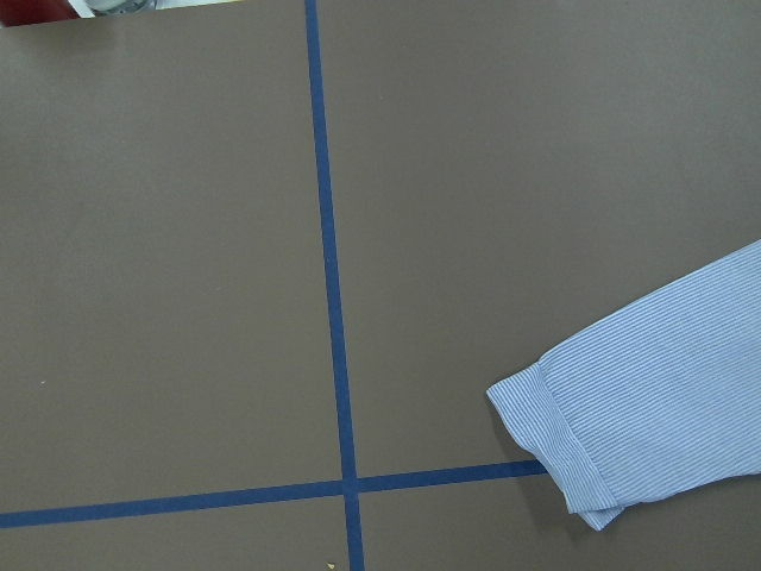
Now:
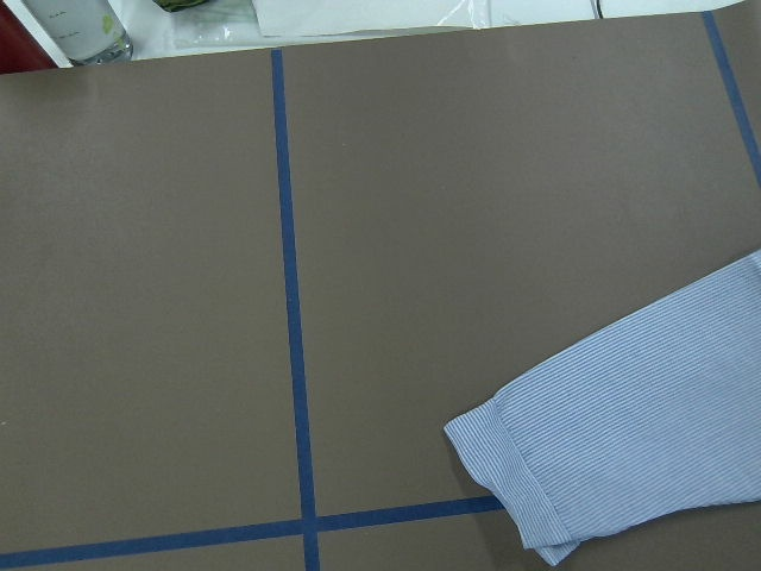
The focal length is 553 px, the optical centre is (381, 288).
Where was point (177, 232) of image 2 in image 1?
[211, 190]
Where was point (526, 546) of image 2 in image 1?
[570, 510]
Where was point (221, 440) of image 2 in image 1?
[261, 401]
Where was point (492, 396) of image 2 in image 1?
[537, 360]
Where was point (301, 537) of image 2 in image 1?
[342, 497]
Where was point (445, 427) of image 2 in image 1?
[488, 391]
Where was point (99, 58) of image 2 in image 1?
[122, 9]
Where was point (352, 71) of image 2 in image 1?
[390, 19]
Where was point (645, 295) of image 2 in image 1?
[698, 257]
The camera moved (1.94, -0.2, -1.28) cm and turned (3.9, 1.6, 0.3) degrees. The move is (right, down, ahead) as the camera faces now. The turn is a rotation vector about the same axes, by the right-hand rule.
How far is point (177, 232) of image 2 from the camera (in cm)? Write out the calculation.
Match in image 1: (211, 190)
Lens distortion: small
With the camera's turn undone = (211, 190) rotated by (-3.9, -1.6, -0.3) degrees = (195, 229)
Parallax in x = 195 − 177 = 18 px
Pixels from centre = 195 − 381 = -186 px
Depth = (focal length × move right − pixels from centre × move ahead) / parallax = (553 × 1.94 − (-186) × (-1.28)) / 18 = (1072.82 − 238.08) / 18 = 834.74 / 18 = 46.4 cm
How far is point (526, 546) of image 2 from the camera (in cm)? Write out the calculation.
Match in image 1: (570, 510)
Lens distortion: small
With the camera's turn undone = (570, 510) rotated by (-3.9, -1.6, -0.3) degrees = (560, 552)
Parallax in x = 560 − 526 = 34 px
Pixels from centre = 560 − 381 = 179 px
Depth = (focal length × move right − pixels from centre × move ahead) / parallax = (553 × 1.94 − 179 × (-1.28)) / 34 = (1072.82 − (-229.12)) / 34 = 1301.94 / 34 = 38.3 cm
